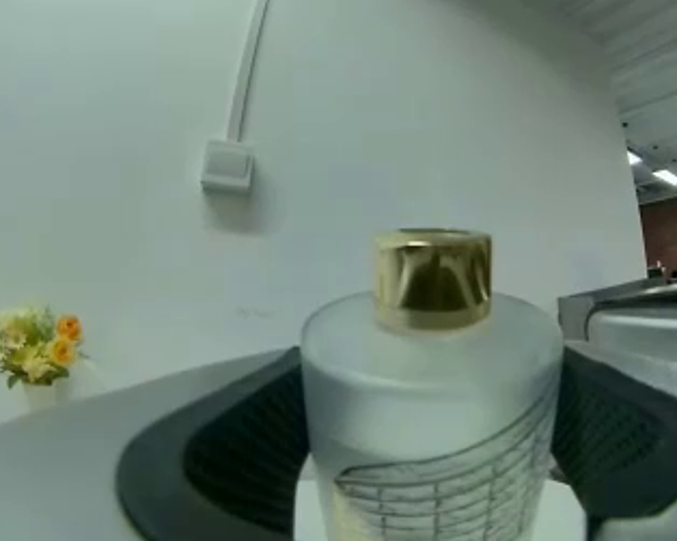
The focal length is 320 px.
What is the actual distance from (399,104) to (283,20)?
0.358 metres

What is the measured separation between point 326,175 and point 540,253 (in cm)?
75.1

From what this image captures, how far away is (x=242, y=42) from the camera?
2.022 feet

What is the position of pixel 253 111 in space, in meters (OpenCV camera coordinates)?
(-0.189, -0.317, 0.632)

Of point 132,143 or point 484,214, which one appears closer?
point 132,143

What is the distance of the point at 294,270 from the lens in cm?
66.5

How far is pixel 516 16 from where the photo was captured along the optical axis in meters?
0.979

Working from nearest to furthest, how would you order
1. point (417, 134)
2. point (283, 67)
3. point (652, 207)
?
point (283, 67) → point (417, 134) → point (652, 207)

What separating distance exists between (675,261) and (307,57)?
22.688 ft

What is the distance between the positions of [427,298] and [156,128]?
0.681 meters

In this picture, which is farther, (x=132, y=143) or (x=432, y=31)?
(x=432, y=31)

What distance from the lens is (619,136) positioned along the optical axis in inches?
51.21

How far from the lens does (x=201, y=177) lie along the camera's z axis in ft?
1.851

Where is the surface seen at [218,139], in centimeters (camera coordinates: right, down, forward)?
(-24.3, -24.4, 61.1)

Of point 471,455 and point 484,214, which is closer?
point 471,455

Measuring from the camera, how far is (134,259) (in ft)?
1.867

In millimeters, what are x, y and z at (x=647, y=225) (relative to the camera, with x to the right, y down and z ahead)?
(5700, -574, 4309)

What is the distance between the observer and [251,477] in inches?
2.89

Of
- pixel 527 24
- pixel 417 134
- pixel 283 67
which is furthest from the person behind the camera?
pixel 527 24

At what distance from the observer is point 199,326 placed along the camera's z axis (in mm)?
606

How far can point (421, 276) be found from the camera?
0.065 meters

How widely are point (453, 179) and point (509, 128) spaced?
360mm

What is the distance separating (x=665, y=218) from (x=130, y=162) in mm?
7196
